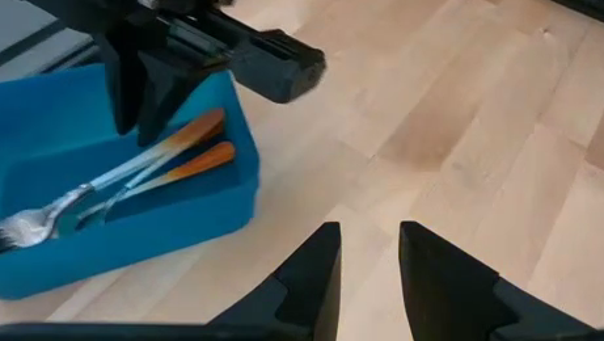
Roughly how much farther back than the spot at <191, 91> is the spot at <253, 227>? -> 0.061 m
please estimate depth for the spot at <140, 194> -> 0.307 m
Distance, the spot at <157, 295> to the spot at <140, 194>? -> 0.073 m
